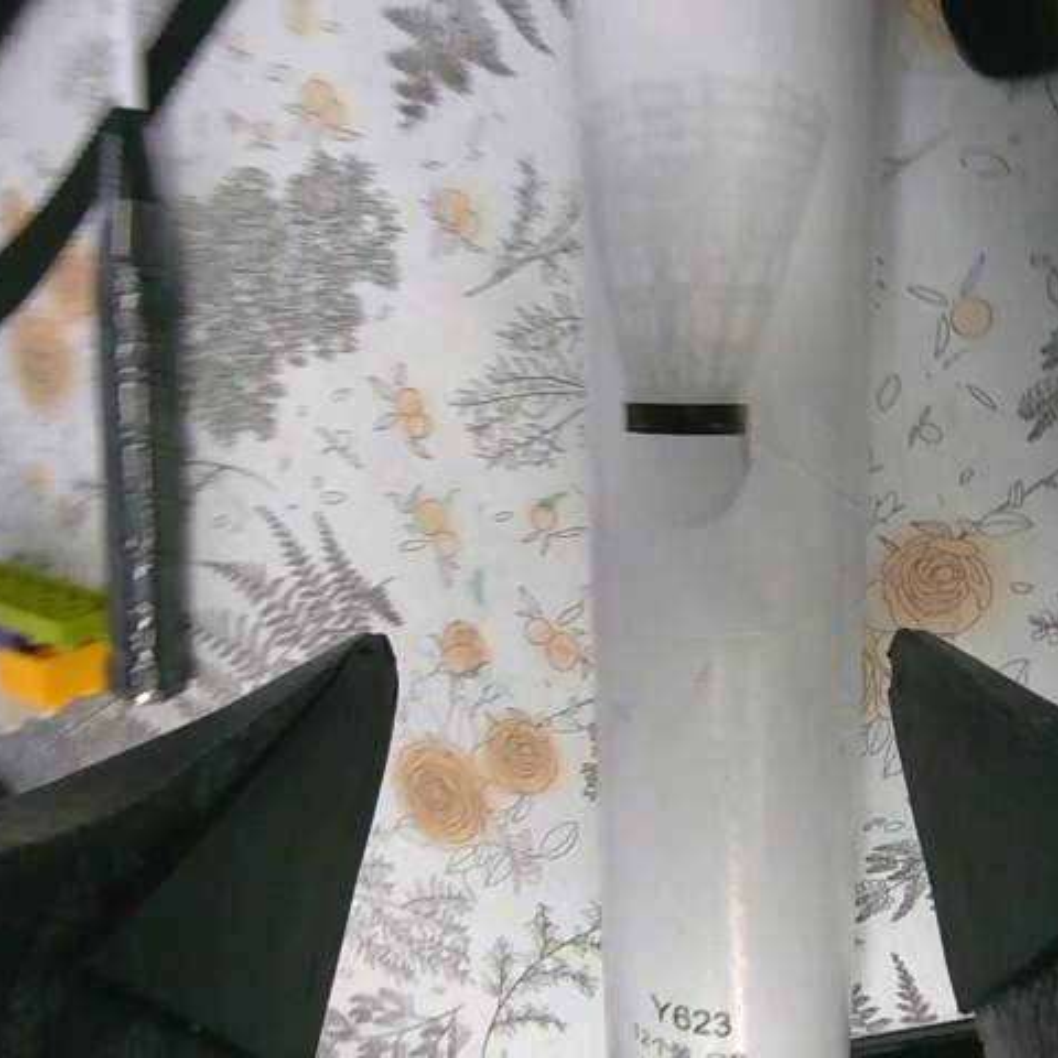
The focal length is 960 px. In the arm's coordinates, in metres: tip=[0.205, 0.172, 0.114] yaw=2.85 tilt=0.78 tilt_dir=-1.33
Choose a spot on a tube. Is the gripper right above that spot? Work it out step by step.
Tube: at (724, 87)
Spot straight below the gripper: (751, 583)
Offset right in the picture ≈ -0.006 m
Offset up in the picture ≈ 0.092 m
Picture right, in the arm's axes = (cos(yaw), sin(yaw)) = (cos(2.85), sin(2.85)) = (-0.958, 0.287)
Picture up, in the arm's axes = (-sin(yaw), cos(yaw)) = (-0.287, -0.958)
Move = offset right · picture right + offset up · picture up = -0.006 · (-0.958, 0.287) + 0.092 · (-0.287, -0.958) = (-0.021, -0.090) m
Goal = tip + move = (0.205, 0.172) + (-0.021, -0.090) = (0.184, 0.082) m
Length of the move = √((-0.021)² + (-0.090)²) = 0.092 m
Lined up (within 0.02 m)? 0.092 ≥ 0.02, so no
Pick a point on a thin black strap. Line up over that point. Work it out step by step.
Thin black strap: at (9, 276)
Spot straight below the gripper: (751, 583)
Offset right in the picture ≈ -0.333 m
Offset up in the picture ≈ 0.072 m
Picture right, in the arm's axes = (cos(yaw), sin(yaw)) = (cos(2.85), sin(2.85)) = (-0.958, 0.287)
Picture up, in the arm's axes = (-sin(yaw), cos(yaw)) = (-0.287, -0.958)
Move = offset right · picture right + offset up · picture up = -0.333 · (-0.958, 0.287) + 0.072 · (-0.287, -0.958) = (0.298, -0.165) m
Goal = tip + move = (0.205, 0.172) + (0.298, -0.165) = (0.503, 0.007) m
Length of the move = √(0.298² + (-0.165)²) = 0.341 m
Lined up already (within 0.02 m)? 0.341 ≥ 0.02, so no
